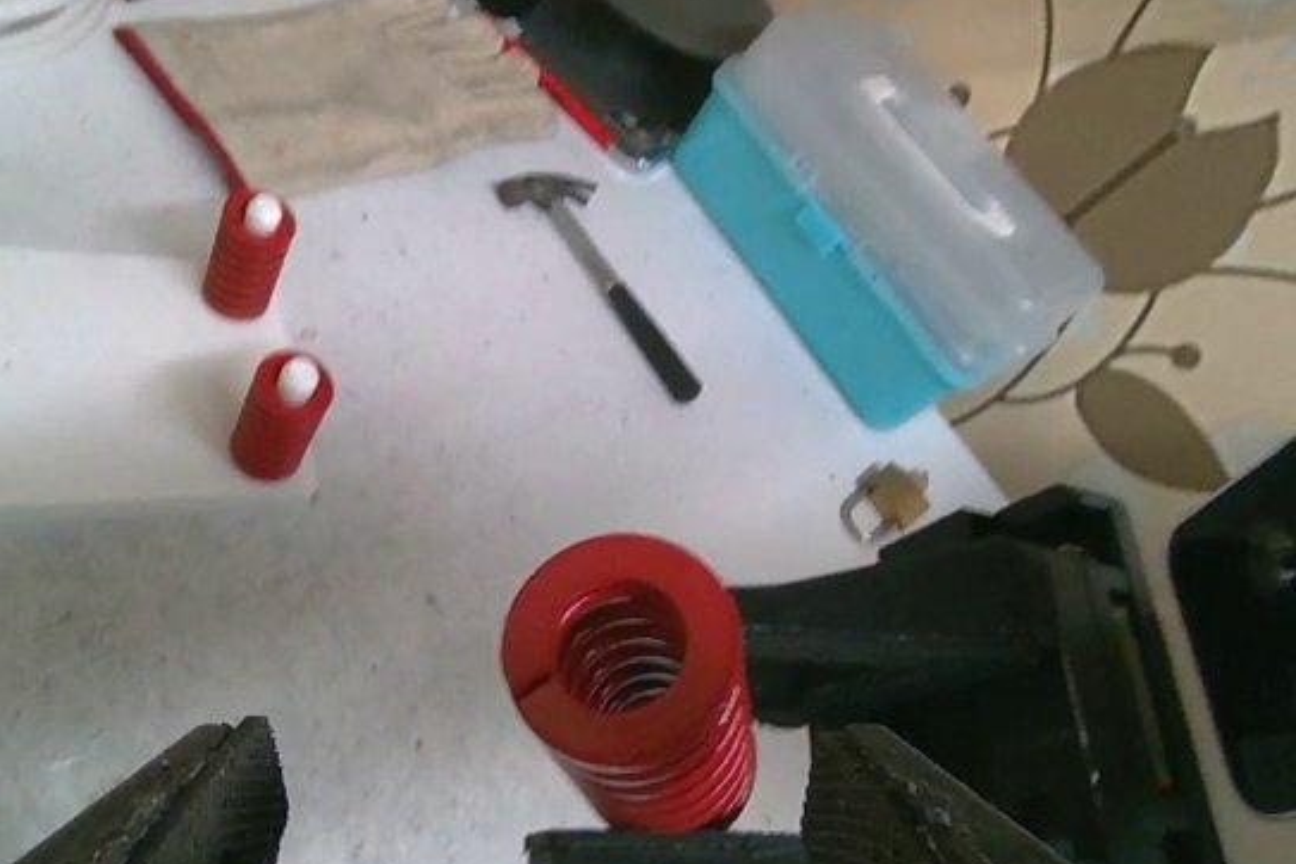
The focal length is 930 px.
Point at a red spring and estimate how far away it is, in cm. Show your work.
Pixel: (624, 636)
Opposite edges: (609, 535), (643, 829)
Size in pixels = √((643 − 609)² + (829 − 535)²) = 296 px
Physical size ≈ 4.2 cm
Distance from the camera = focal length × physical size / size in pixels = 930 × 4.2 / 296 = 13.2 cm
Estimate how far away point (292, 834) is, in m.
0.33
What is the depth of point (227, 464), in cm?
38.5
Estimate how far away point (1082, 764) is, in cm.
13.7
